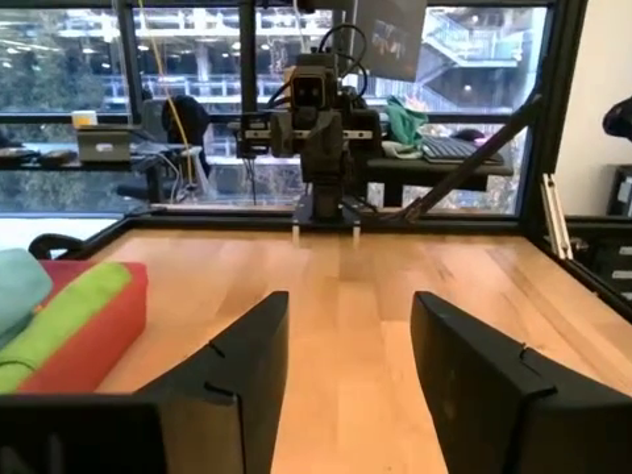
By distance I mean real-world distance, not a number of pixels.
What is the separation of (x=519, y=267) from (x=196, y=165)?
248.9cm

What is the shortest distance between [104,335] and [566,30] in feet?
2.440

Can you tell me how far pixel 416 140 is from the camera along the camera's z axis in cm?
113.7

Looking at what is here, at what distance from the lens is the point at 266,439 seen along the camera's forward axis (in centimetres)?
7.9

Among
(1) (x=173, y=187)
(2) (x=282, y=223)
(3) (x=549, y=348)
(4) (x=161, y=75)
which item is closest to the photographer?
(3) (x=549, y=348)

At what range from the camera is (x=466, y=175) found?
0.719 meters

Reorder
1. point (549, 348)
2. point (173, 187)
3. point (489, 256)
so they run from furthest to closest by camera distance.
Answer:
point (173, 187)
point (489, 256)
point (549, 348)

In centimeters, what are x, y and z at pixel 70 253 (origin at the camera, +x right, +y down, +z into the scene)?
(-36.2, 2.4, 62.3)

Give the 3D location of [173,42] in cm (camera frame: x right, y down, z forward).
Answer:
(-101.1, -137.3, 300.7)

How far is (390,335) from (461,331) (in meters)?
0.378

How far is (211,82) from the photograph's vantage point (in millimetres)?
3054

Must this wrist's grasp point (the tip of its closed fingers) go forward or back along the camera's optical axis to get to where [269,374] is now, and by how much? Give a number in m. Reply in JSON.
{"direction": "back", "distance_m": 0.031}

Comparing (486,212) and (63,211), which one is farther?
(63,211)

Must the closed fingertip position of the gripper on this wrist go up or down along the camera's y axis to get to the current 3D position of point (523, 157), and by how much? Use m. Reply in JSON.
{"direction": "up", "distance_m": 0.156}

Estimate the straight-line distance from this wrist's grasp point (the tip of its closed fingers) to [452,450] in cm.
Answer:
3.9

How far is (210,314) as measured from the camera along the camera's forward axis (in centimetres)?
48.8

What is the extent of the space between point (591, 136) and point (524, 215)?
101.68 inches

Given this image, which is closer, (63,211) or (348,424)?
(348,424)

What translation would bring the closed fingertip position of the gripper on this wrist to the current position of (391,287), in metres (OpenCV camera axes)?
(0.088, 0.045, 0.440)

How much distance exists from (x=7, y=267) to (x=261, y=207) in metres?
0.510

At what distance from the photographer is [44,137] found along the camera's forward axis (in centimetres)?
316.9

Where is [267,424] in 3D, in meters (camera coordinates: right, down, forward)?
(-0.009, 0.035, 0.079)

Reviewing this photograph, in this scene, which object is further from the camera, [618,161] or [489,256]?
[618,161]

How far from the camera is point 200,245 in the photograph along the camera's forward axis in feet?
2.286

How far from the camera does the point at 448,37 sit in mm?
2790

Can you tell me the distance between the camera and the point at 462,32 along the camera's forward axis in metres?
2.781

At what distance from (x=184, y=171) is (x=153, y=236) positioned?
6.819 feet
